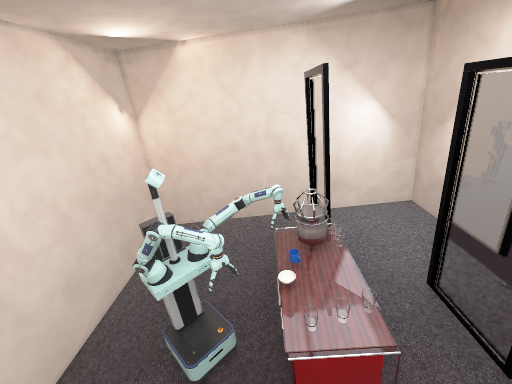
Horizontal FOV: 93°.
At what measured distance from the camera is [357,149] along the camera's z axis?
4087mm

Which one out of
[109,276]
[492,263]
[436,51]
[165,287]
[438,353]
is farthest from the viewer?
[436,51]

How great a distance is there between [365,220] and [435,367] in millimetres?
2305

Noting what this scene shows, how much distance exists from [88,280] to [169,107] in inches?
105.52

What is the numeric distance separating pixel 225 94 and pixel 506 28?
10.785ft

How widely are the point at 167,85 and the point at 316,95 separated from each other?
93.41 inches

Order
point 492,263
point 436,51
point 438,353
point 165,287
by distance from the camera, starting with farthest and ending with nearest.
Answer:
1. point 436,51
2. point 438,353
3. point 492,263
4. point 165,287

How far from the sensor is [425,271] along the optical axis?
2.81 meters

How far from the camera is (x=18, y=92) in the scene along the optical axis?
6.958 feet

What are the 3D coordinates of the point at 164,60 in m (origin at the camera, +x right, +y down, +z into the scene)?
(-1.377, -1.979, 3.645)

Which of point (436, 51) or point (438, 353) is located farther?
point (436, 51)

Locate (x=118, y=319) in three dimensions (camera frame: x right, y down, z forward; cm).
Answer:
(-155.8, 144.4, 274.3)

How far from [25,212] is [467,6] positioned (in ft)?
16.64

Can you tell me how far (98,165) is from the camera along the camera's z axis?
300.9 cm

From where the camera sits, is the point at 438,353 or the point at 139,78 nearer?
the point at 438,353

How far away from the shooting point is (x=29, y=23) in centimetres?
220.3

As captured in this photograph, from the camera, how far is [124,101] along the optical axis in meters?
3.73

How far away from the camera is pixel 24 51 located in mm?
2217

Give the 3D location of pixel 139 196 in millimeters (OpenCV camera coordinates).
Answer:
(-1852, 72, 3851)

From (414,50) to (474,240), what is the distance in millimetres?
2928

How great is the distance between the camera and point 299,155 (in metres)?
4.15

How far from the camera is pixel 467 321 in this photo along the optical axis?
219.0 cm

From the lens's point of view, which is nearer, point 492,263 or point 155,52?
point 492,263
